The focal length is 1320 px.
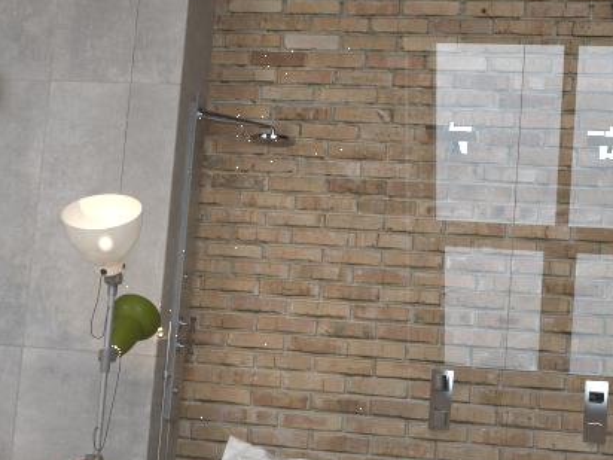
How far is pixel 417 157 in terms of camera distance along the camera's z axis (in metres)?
4.59

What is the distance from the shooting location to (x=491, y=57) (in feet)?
15.1

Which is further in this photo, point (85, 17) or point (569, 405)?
point (85, 17)

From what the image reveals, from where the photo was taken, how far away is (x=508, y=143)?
14.9ft

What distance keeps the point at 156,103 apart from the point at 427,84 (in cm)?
98

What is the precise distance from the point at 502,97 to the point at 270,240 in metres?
0.94

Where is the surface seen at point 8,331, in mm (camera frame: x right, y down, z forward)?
(-1242, 421, 5442)

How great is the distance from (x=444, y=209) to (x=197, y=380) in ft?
3.43

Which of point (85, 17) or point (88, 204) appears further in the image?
point (85, 17)

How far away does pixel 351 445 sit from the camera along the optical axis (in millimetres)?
4481

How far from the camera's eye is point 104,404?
4.29 meters

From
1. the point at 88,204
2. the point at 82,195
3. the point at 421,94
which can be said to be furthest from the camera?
the point at 82,195

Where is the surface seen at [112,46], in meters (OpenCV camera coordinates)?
(-0.82, -0.77, 5.55)

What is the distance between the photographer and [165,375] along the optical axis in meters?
4.64

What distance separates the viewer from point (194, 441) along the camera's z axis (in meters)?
4.58

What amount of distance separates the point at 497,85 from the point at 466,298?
74cm

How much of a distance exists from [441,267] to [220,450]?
3.25 ft

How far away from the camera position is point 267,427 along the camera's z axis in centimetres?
454

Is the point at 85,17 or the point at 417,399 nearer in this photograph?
the point at 417,399

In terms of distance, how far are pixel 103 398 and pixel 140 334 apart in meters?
0.28

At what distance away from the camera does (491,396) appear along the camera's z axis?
442 cm

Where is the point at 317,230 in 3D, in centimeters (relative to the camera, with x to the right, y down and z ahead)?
(4, 0, 462)

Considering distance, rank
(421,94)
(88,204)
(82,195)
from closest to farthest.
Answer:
1. (88,204)
2. (421,94)
3. (82,195)
